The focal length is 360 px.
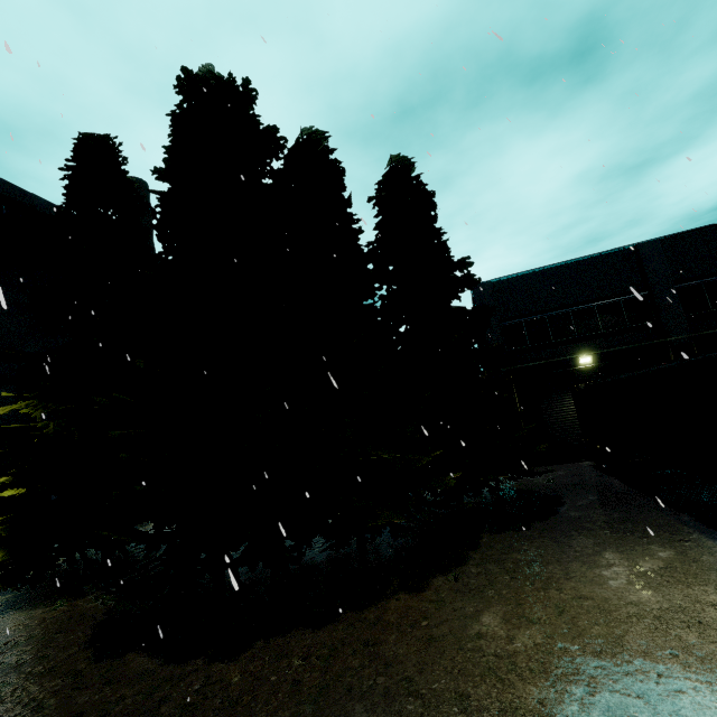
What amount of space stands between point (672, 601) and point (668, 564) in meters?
1.42

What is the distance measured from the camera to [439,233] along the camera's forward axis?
14.5 metres

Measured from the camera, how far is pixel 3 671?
20.2ft

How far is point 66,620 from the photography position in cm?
792

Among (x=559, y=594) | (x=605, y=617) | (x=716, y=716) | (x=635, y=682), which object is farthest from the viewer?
(x=559, y=594)

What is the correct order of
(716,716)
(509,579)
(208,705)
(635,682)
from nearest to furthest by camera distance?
1. (716,716)
2. (635,682)
3. (208,705)
4. (509,579)

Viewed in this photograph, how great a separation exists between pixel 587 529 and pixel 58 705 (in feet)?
34.1

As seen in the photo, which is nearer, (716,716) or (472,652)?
(716,716)

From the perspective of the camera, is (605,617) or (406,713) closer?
(406,713)

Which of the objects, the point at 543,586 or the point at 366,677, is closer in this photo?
the point at 366,677

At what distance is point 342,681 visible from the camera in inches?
183

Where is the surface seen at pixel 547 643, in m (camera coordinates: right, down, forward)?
(2.52, 3.81, 4.79)

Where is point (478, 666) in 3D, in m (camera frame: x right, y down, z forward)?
(1.53, 3.91, 4.56)

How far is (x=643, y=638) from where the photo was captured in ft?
15.2

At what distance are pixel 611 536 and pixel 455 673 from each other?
18.6 feet

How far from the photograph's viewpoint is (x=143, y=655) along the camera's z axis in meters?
5.98

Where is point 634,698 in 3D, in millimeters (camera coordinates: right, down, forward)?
(2883, 3549, 3742)

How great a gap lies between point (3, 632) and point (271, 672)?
717cm

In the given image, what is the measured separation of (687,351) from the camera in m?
16.7

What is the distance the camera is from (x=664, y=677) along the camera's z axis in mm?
3953

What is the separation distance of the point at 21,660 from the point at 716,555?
1265 cm

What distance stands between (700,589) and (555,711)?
364 centimetres

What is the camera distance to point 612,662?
4.28 metres
